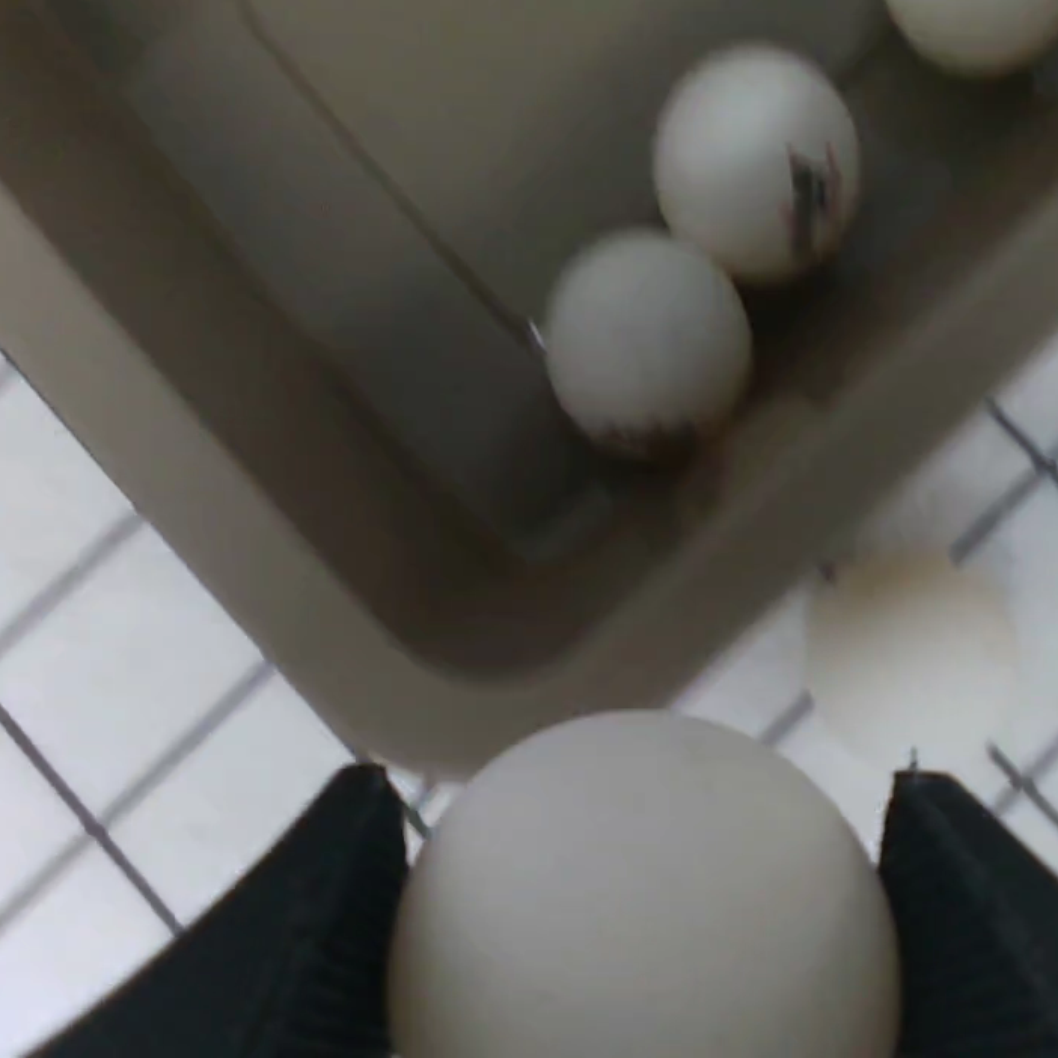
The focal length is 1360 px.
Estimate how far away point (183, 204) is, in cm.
27.3
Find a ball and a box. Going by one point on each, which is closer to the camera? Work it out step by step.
Ball: pixel (647, 909), depth ≈ 9.6 cm
Box: pixel (449, 235), depth ≈ 27.6 cm
Compare the depths: 9.6 < 27.6
Closer to the camera: ball
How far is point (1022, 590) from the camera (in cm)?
27.5
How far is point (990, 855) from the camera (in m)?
0.10
